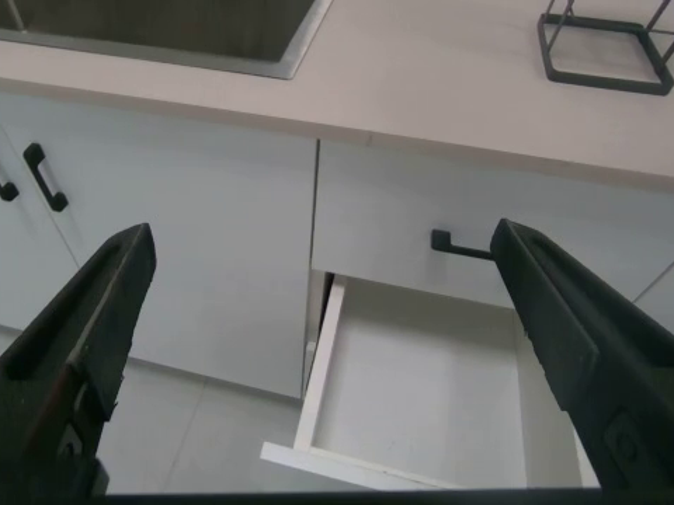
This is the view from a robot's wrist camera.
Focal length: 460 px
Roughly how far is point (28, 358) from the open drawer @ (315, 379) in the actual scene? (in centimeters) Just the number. 47.6
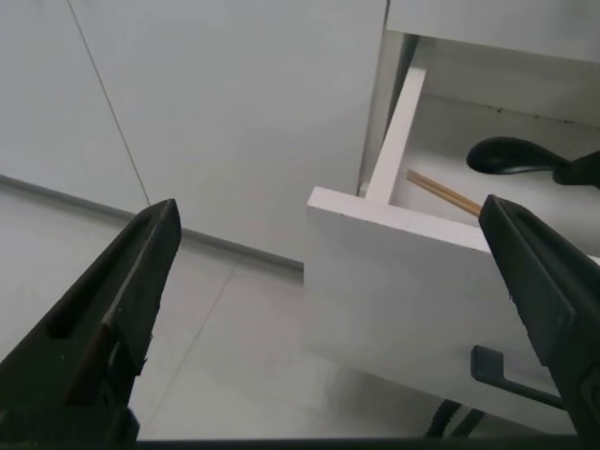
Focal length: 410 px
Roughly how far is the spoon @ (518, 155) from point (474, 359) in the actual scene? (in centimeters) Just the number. 16.7
